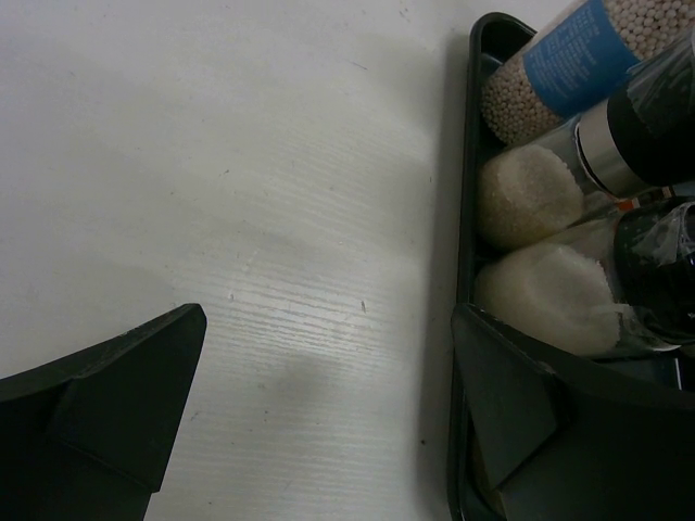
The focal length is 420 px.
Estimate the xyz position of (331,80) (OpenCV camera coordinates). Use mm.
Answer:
(-4, -108, 245)

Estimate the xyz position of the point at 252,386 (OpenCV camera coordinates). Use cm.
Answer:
(-3.7, 5.2, 18.2)

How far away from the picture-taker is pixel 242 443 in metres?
0.17

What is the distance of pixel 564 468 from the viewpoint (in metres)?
0.07

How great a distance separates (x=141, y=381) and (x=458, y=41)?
0.31 metres

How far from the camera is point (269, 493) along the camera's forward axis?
17.4 cm

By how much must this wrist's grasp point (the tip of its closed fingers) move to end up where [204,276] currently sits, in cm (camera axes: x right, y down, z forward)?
(-5.4, -1.2, 3.6)

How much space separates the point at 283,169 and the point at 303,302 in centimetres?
6.9

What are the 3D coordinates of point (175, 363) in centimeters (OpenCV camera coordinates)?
(-5.0, 2.9, 12.8)

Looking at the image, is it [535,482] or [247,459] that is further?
[247,459]

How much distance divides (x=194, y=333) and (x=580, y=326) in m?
0.17

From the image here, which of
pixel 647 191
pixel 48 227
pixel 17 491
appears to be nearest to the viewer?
pixel 17 491

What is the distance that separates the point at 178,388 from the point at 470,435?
150 mm

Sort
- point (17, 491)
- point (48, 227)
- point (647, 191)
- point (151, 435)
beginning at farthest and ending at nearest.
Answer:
point (647, 191)
point (48, 227)
point (151, 435)
point (17, 491)

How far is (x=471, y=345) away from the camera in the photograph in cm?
12.8

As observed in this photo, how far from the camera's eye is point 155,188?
0.611 feet

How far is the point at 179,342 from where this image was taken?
131 millimetres

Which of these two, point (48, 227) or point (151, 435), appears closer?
point (151, 435)

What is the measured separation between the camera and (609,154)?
18.9 centimetres

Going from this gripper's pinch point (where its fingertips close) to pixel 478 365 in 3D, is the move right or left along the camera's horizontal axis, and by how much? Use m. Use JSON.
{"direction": "right", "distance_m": 0.045}

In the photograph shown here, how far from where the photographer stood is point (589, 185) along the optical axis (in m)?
0.20

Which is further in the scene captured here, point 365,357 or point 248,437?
point 365,357

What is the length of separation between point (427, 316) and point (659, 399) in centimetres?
16.9

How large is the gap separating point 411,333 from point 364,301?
0.103 feet

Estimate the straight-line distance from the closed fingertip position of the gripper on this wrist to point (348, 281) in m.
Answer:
0.07

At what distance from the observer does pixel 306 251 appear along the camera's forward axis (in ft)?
0.69

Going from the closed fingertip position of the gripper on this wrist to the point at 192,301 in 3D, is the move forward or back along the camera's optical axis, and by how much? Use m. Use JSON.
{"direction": "forward", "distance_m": 0.031}
